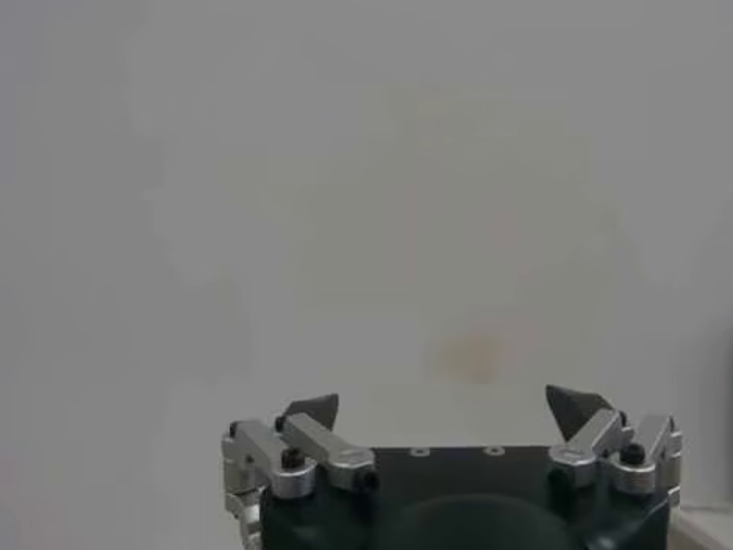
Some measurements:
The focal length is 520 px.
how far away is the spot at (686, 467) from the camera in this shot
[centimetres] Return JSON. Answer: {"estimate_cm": 58.7}
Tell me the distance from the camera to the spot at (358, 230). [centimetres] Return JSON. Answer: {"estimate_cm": 63.1}
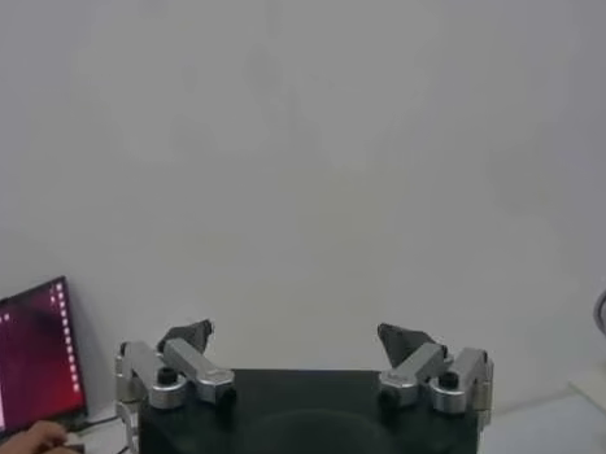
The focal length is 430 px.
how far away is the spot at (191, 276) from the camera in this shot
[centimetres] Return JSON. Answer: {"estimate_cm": 73.3}
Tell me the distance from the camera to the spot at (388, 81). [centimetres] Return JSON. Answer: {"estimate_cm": 64.9}
